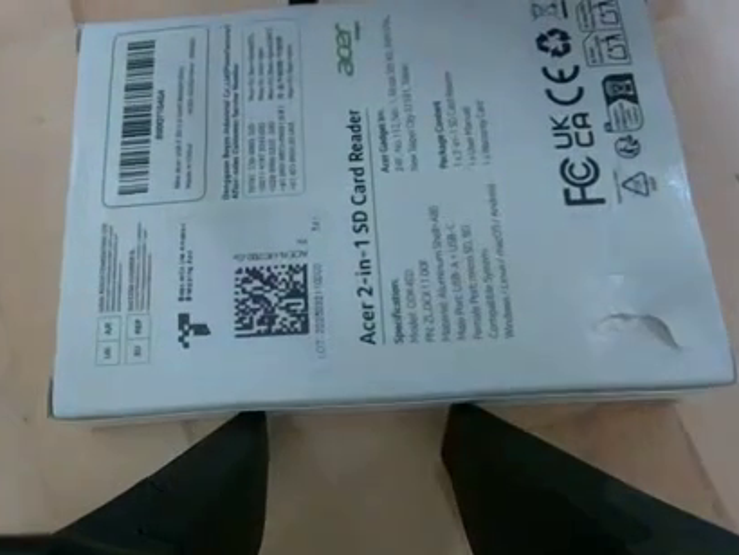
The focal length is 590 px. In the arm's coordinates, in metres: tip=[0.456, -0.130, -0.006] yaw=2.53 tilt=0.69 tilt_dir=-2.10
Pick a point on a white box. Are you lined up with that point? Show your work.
White box: pixel (265, 137)
Going straight down, the gripper lands at: (366, 431)
Error right in the image: about -0.015 m
Error up in the image: about 0.043 m
Image right, in the arm's axes = (cos(yaw), sin(yaw)) = (cos(2.53), sin(2.53)) = (-0.819, 0.574)
Image up, in the arm's axes = (-sin(yaw), cos(yaw)) = (-0.574, -0.819)
Move = error right * image right + error up * image up = -0.015 * (-0.819, 0.574) + 0.043 * (-0.574, -0.819) = (-0.012, -0.044) m
Goal = tip + move = (0.456, -0.130) + (-0.012, -0.044) = (0.444, -0.174) m
Length of the move = sqrt((-0.012)^2 + (-0.044)^2) = 0.046 m
Lined up (within 0.02 m)? 0.046 >= 0.02, so no
